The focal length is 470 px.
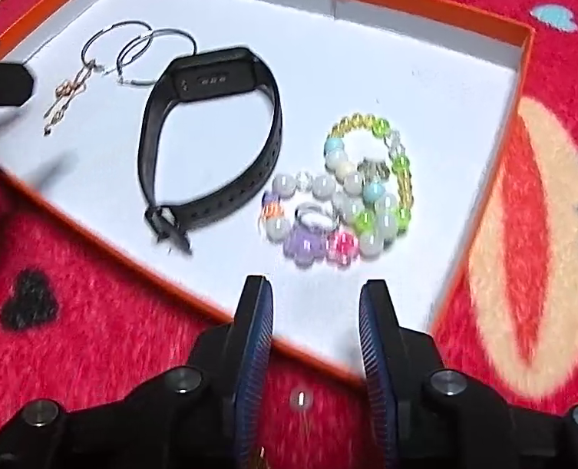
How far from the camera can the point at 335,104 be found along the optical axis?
0.737 feet

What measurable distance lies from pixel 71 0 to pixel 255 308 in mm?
296

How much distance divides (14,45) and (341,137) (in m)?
0.232

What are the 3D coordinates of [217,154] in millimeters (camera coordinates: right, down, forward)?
(-33, -37, 217)

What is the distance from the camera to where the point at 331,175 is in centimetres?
20.2

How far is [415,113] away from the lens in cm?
21.6

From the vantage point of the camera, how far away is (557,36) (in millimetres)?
235

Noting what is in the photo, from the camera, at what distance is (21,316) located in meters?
0.184

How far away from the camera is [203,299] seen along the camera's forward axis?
0.499ft

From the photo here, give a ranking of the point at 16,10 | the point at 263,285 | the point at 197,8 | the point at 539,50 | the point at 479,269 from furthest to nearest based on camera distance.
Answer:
the point at 16,10, the point at 197,8, the point at 539,50, the point at 479,269, the point at 263,285

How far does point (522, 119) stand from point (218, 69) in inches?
6.05

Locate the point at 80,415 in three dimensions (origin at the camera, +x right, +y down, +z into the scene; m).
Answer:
(-0.039, 0.035, 0.078)

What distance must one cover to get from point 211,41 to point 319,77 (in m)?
0.074

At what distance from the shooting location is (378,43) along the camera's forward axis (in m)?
0.245

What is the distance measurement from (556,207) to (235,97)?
0.165 m

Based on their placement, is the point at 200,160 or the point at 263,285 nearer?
the point at 263,285

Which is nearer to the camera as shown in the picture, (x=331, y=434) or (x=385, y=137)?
(x=331, y=434)

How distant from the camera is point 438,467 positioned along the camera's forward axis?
0.073 metres

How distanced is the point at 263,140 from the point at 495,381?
5.72 inches

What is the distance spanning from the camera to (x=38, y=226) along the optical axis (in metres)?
0.209

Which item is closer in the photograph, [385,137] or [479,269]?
[479,269]

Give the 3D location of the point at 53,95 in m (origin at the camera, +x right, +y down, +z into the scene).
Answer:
(-0.146, -0.080, 0.256)

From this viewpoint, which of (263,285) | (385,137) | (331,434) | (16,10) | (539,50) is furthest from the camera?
(16,10)
